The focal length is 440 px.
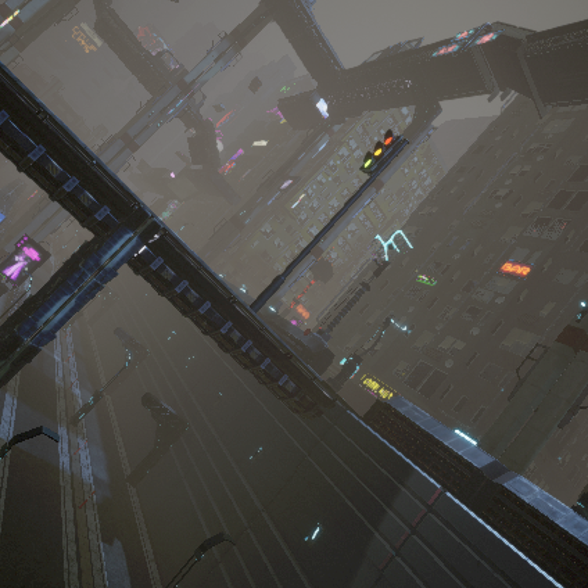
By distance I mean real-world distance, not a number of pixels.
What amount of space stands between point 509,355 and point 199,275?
78.4ft

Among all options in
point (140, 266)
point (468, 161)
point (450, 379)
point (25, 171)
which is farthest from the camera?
point (468, 161)

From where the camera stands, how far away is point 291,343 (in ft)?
92.3

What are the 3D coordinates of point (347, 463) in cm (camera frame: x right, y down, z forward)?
(226, 735, 1999)

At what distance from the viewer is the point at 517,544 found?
1485cm

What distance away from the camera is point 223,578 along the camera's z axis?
19624 millimetres

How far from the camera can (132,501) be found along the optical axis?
2572 centimetres

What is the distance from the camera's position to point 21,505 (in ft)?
59.0

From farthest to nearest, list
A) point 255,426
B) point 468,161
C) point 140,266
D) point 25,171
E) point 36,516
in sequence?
point 468,161
point 255,426
point 36,516
point 140,266
point 25,171

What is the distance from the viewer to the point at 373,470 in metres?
18.8

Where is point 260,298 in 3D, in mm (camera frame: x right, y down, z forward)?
(-1469, 160, 18512)

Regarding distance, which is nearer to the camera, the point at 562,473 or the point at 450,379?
the point at 450,379

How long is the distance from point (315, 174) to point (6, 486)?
61925 mm

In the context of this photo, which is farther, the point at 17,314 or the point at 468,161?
the point at 468,161

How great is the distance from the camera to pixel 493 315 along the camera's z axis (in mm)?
32513

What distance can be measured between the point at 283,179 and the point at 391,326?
28.9 metres

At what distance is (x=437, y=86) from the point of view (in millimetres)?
42470

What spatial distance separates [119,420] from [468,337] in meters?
26.7

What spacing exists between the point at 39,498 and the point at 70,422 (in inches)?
335

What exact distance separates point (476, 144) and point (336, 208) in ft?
106

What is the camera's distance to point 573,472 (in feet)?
122

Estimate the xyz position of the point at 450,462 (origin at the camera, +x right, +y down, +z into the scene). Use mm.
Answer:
(5931, 6422, 17885)

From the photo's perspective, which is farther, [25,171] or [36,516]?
[36,516]
